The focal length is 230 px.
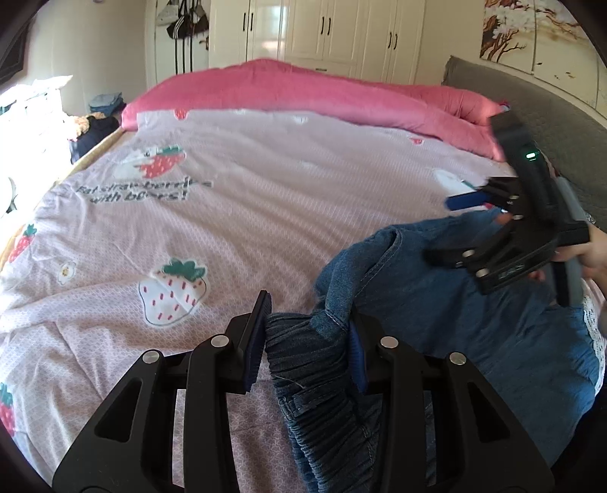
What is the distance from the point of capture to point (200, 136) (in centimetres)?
41.2

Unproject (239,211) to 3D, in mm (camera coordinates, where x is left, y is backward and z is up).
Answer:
(70, -251, 33)

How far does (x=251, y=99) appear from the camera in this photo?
0.507 metres

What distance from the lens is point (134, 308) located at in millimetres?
148

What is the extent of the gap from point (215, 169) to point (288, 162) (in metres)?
0.111

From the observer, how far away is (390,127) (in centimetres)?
55.5

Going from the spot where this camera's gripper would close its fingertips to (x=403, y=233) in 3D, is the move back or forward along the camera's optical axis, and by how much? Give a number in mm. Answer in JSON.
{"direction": "forward", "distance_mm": 29}

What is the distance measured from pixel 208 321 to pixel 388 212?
23.8 cm

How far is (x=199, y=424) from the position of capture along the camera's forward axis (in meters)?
0.040

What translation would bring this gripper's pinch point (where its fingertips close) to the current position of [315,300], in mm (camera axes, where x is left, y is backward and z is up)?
(-11, -57, -14)

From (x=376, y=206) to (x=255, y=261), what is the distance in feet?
0.561

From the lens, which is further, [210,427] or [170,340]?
[170,340]

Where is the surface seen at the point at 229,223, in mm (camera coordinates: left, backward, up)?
(77, -236, 20)

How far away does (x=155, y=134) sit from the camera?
1.463ft

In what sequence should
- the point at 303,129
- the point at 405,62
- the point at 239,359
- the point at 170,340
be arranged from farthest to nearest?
the point at 405,62 > the point at 303,129 > the point at 170,340 > the point at 239,359

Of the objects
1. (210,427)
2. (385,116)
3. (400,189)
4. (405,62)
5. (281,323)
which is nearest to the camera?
(210,427)

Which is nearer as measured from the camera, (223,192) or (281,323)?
(281,323)

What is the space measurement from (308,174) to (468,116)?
104.2cm

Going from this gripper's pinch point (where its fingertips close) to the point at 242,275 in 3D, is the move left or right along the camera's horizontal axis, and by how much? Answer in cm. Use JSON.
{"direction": "left", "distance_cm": 5.1}

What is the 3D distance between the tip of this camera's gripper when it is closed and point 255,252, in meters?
0.095

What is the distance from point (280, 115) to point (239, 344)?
0.533m

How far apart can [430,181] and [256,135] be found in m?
0.335

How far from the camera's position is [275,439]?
102mm

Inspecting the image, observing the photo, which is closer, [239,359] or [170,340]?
[239,359]

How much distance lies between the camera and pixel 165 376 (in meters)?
0.060

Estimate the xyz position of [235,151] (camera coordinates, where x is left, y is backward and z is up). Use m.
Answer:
(0.112, -0.359, 0.150)

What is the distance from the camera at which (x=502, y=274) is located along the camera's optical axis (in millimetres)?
127
